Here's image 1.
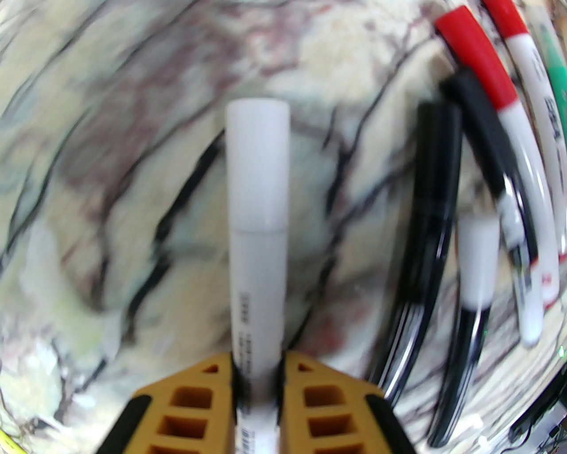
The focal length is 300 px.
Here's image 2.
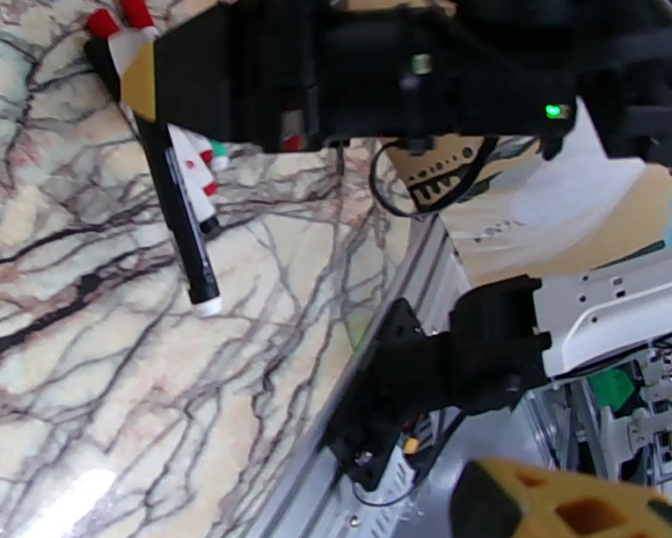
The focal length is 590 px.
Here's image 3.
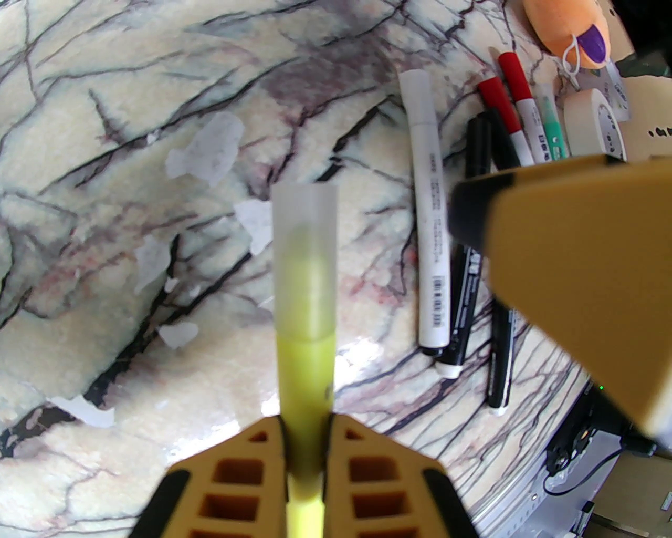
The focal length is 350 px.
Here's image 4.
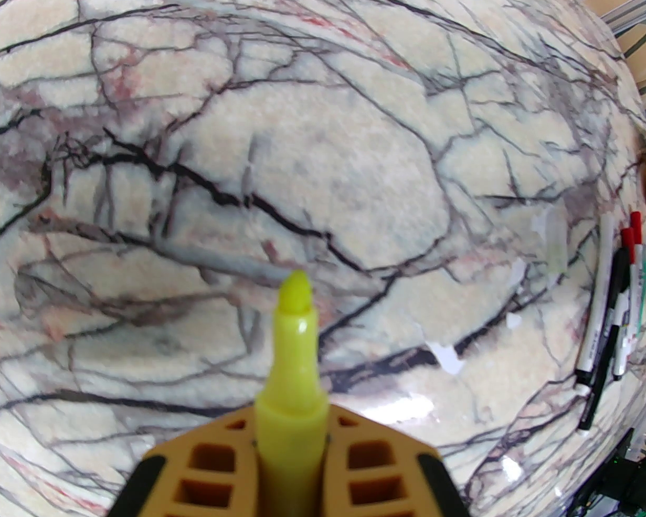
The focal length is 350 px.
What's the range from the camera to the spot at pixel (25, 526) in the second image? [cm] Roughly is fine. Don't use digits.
Twenty-one centimetres.
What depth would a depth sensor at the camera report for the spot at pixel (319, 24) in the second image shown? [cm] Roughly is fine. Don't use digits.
Twenty-two centimetres.
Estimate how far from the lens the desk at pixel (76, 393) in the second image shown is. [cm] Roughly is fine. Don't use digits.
Twenty-six centimetres.
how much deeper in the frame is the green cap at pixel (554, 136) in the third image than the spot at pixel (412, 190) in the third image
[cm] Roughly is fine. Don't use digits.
Four centimetres.
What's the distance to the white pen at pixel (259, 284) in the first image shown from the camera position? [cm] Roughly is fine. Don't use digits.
Seven centimetres.
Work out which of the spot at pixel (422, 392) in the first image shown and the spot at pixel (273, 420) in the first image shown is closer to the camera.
The spot at pixel (273, 420) in the first image shown.
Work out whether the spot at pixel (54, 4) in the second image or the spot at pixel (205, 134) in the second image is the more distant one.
The spot at pixel (54, 4) in the second image.
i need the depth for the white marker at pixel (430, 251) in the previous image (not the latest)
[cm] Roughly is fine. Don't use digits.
Sixteen centimetres.
